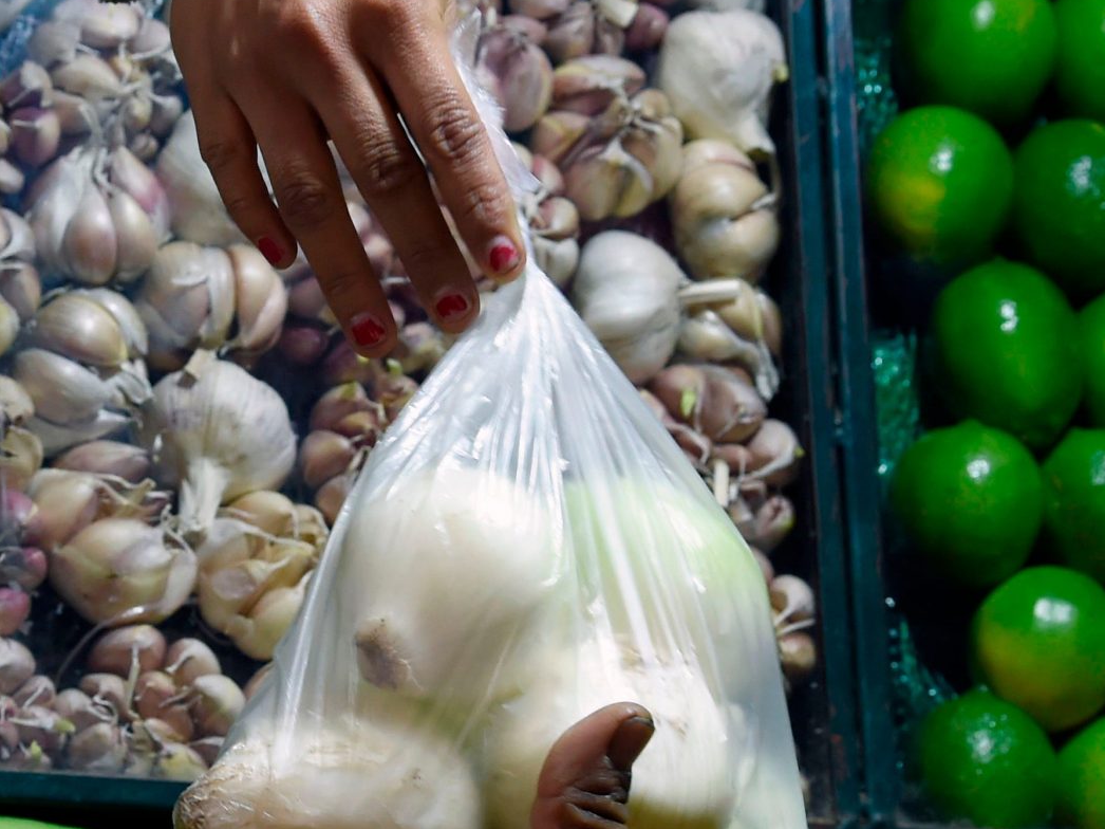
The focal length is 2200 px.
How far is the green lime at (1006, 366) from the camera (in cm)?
252.1
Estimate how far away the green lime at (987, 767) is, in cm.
239.3
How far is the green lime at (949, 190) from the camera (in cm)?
252.7
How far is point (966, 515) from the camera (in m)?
2.473
